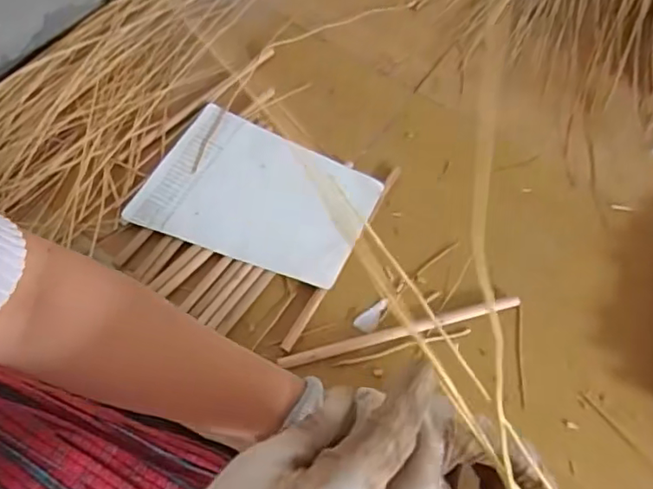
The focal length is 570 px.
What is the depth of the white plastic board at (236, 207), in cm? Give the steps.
Edge pixels: (158, 163), (350, 252)
Physical size ~ 34.7 cm
Size in pixels = sqrt((350 - 158)**2 + (252 - 163)**2) = 212 px
Distance = focal length * physical size / size in pixels = 570 * 34.7 / 212 = 93.3 cm
